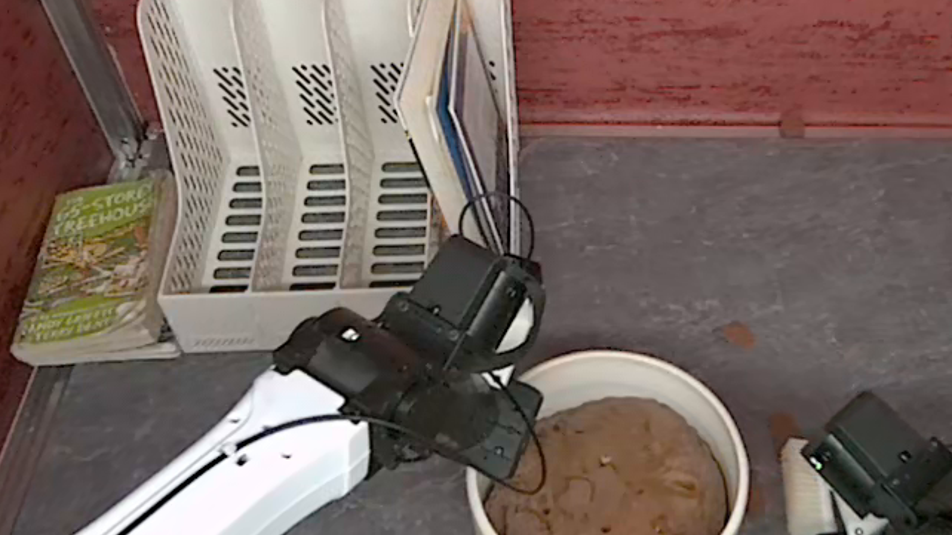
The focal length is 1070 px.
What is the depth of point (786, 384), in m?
1.046
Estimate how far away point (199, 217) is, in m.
1.101
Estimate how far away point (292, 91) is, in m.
1.121
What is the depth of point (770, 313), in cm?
108.1
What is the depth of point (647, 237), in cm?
114.4
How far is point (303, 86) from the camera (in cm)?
112.4
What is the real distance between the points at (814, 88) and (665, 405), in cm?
51.6
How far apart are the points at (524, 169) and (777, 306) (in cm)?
32.4
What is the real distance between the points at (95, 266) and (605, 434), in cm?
55.7
